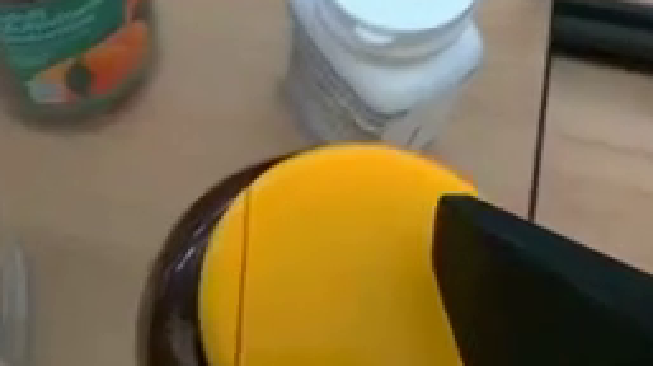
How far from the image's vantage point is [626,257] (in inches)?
12.65

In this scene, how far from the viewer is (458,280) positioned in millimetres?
107

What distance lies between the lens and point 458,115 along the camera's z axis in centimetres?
28.4

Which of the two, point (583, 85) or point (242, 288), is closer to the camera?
point (242, 288)

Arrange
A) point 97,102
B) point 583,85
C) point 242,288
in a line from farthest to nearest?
point 583,85
point 97,102
point 242,288

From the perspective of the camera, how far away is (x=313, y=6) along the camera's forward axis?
0.699ft

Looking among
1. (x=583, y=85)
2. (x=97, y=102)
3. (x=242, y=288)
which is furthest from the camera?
(x=583, y=85)

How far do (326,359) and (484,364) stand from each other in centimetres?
2.2

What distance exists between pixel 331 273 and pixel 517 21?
0.202 metres

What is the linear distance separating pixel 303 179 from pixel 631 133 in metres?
0.244

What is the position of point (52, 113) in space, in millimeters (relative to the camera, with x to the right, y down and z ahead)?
(-86, -21, 249)

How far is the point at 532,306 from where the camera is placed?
93mm

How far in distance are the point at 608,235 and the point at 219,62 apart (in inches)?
5.96

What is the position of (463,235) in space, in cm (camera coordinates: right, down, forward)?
(1.5, 0.6, 10.5)

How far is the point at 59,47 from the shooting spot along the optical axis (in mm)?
214

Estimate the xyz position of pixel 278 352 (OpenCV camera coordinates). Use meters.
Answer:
(-0.007, 0.022, 0.115)

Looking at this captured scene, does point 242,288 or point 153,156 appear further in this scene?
point 153,156

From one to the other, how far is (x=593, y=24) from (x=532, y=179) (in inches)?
3.44

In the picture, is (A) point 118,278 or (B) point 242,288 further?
(A) point 118,278

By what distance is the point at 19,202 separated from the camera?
258 mm

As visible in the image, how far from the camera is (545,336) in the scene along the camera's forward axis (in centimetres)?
9.1

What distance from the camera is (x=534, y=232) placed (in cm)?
10.0
